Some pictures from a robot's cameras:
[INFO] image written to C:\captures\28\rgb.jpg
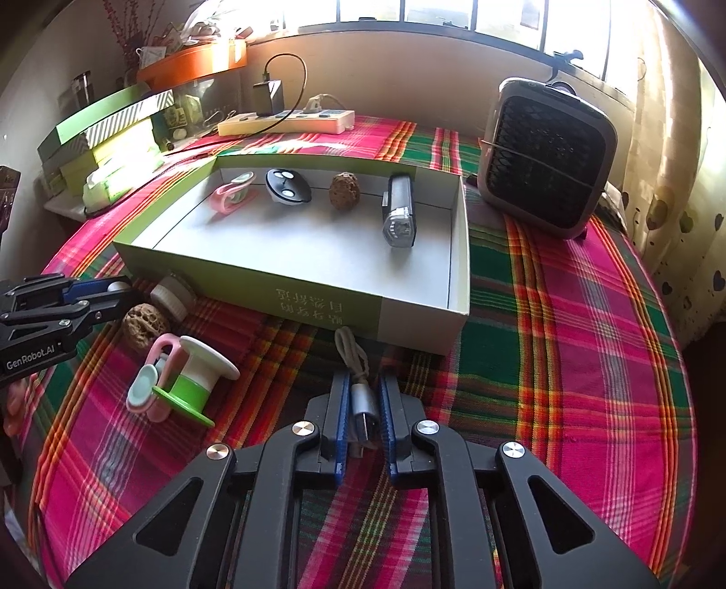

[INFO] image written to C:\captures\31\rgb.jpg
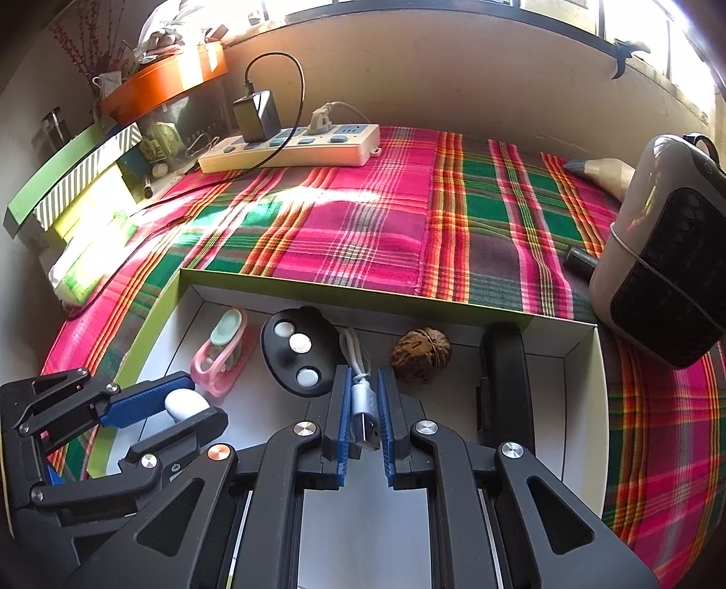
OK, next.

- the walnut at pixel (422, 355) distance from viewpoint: 10.8cm
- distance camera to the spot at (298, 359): 12.5cm
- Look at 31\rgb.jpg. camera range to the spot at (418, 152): 28.0cm
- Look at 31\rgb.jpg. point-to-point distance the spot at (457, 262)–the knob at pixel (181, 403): 18.0cm
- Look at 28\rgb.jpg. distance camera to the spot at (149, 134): 34.7cm
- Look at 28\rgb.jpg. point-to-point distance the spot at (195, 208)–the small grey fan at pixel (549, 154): 31.6cm
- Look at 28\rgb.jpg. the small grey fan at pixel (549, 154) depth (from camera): 16.0cm
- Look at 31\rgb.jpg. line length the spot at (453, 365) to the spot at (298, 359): 7.5cm
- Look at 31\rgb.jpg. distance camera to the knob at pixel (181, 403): 10.8cm
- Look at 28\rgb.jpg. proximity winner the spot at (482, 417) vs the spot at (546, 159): the spot at (482, 417)
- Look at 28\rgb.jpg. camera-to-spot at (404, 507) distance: 9.1cm
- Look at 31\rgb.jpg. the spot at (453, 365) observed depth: 13.2cm
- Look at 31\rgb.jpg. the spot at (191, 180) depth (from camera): 32.8cm
